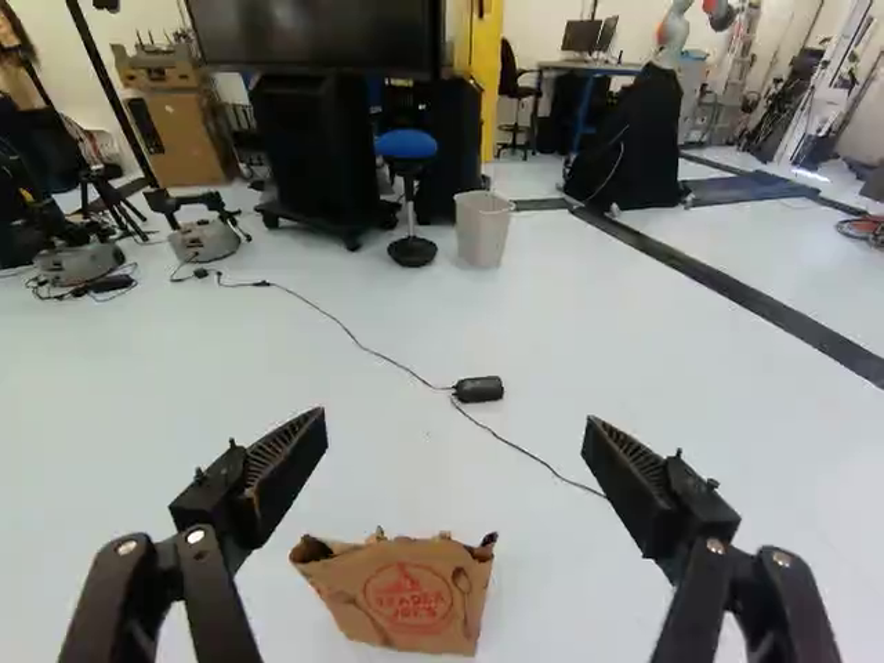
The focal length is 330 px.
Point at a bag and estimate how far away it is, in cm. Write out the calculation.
Position in the image: (408, 597)
Endpoints: (314, 590), (487, 595)
Apparent span = √((487 - 314)² + (595 - 590)²) = 173 px
Actual span ≈ 33.2 cm
Depth = focal length · actual span / apparent span = 330 · 33.2 / 173 = 63.3 cm
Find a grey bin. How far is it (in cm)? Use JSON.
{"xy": [484, 228], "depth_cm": 190.2}
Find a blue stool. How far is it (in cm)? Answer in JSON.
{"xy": [408, 147], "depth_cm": 151.7}
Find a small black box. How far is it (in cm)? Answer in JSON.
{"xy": [478, 391], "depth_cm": 126.6}
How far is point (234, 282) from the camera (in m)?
1.893
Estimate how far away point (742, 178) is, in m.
3.893
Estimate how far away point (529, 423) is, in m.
1.208
